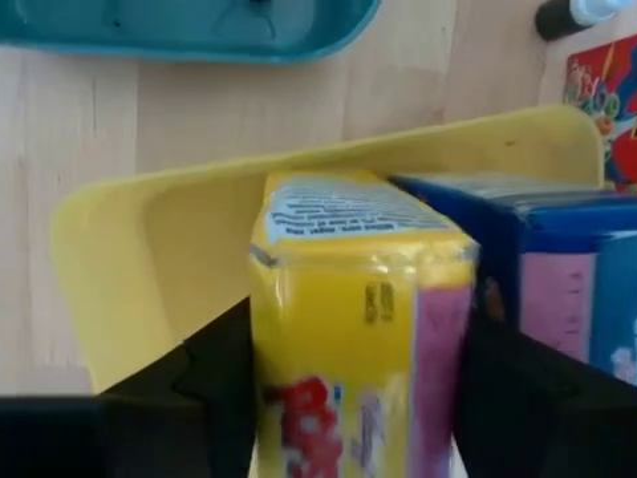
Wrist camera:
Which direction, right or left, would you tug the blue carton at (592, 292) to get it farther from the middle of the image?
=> Right.
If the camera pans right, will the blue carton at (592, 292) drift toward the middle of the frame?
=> Yes.
